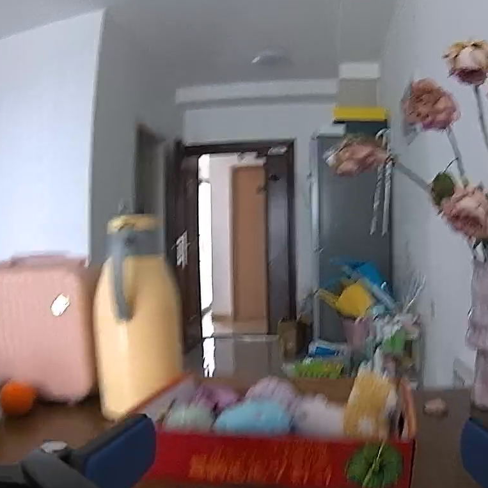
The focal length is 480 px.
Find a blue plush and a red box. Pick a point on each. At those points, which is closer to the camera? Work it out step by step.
Blue plush: at (264, 418), depth ≈ 53.2 cm
Red box: at (310, 464), depth ≈ 46.2 cm
Comparison: 46.2 < 53.2
Closer to the camera: red box
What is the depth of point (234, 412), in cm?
55.3
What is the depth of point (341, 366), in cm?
295.9
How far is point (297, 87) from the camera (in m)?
4.343
